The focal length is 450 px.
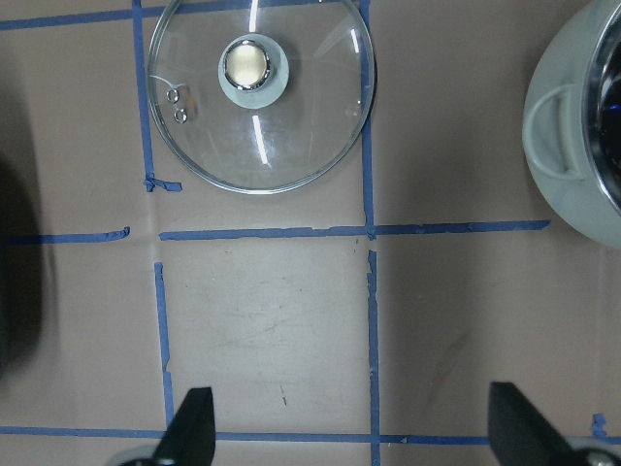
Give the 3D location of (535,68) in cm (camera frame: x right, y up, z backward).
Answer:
(21.8, 16.2, -44.3)

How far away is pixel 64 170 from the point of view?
1.648 feet

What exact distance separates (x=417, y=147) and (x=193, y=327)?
0.317m

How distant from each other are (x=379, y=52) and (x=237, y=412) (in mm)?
424

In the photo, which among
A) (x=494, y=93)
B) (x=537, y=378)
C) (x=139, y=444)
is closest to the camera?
(x=494, y=93)

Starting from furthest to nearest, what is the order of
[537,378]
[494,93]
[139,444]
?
1. [139,444]
2. [537,378]
3. [494,93]

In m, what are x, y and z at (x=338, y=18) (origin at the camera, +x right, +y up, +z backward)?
(0.024, 0.216, -0.455)

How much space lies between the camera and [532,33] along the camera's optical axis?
0.439 m

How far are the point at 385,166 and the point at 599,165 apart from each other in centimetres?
19.4

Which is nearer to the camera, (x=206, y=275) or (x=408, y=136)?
(x=408, y=136)

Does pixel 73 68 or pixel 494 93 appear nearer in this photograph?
pixel 494 93

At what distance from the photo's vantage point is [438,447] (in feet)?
1.641

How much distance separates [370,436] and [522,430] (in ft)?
1.388

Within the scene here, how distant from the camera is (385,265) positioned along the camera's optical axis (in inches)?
18.93

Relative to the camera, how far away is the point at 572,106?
332mm

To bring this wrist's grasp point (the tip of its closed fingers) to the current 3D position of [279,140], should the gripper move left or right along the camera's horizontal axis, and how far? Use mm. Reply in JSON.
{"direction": "left", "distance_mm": 49}

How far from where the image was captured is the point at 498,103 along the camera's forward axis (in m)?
0.450

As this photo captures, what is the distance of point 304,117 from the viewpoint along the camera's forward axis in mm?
470

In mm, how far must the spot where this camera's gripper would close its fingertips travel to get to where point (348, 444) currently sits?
395

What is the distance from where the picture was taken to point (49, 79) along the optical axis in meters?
0.491

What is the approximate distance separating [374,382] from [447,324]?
0.341 ft

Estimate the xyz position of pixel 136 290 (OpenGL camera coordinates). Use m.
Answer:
(-0.204, -0.067, -0.512)

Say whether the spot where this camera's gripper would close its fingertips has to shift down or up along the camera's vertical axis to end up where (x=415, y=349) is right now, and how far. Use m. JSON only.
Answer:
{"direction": "down", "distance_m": 0.069}

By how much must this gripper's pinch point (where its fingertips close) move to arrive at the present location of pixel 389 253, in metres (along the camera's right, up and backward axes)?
(0.068, 0.035, -0.318)

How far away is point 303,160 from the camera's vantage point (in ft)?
1.561

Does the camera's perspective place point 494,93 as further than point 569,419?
No

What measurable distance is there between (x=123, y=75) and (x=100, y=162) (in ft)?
0.323
